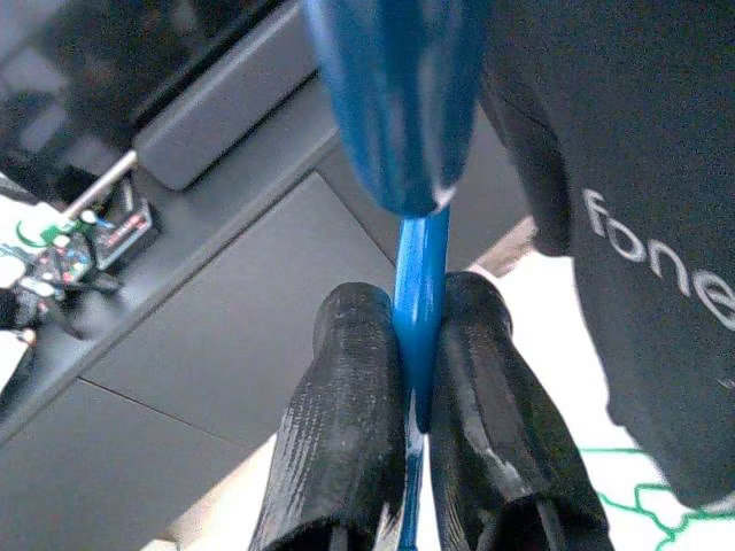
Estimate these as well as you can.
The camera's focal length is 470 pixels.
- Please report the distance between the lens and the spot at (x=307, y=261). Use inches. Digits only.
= 23.2
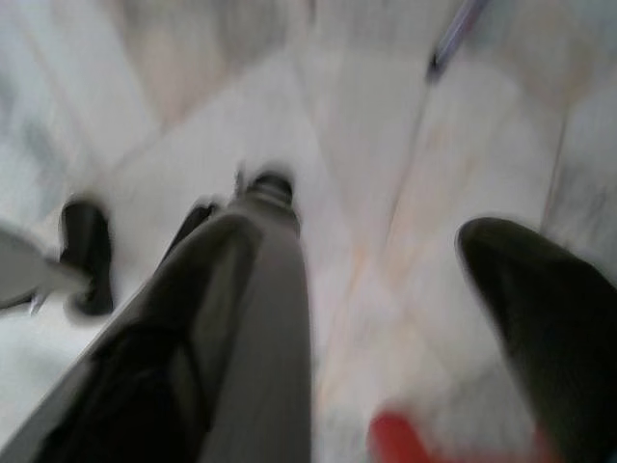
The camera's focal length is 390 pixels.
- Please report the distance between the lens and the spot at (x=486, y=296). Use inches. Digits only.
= 3.5
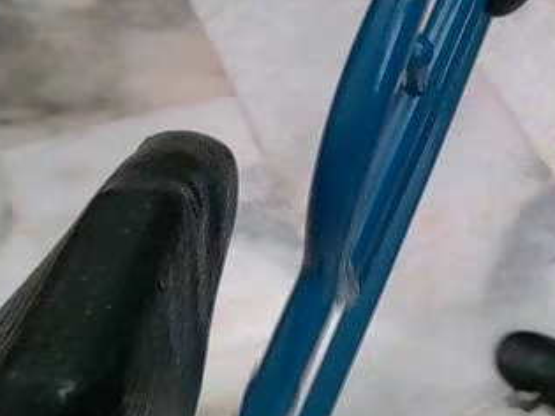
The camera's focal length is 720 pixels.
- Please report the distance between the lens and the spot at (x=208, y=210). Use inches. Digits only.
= 3.5
